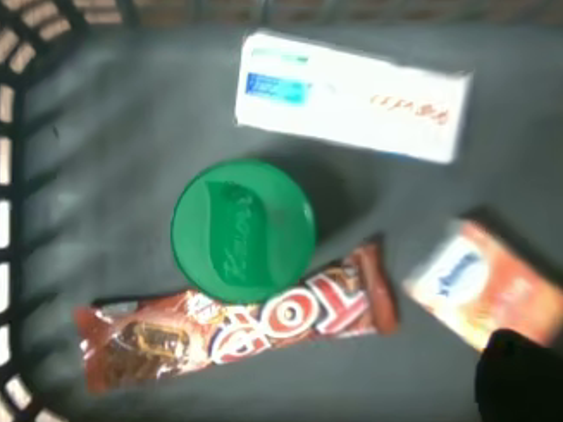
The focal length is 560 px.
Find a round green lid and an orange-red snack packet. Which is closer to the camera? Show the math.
Round green lid: at (241, 221), depth ≈ 24.6 cm
Orange-red snack packet: at (479, 288), depth ≈ 30.5 cm
Depths: 24.6 < 30.5
Answer: round green lid
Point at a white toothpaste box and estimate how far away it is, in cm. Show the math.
Position in the image: (319, 92)
Edge pixels: (239, 75), (462, 120)
Size in the image = √((462 - 239)² + (120 - 75)²) = 227 px
Real size ≈ 13.2 cm
Distance from the camera = focal length · real size / size in the image = 560 · 13.2 / 227 = 32.6 cm
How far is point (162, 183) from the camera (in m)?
0.337
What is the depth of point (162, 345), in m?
0.317
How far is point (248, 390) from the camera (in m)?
0.324
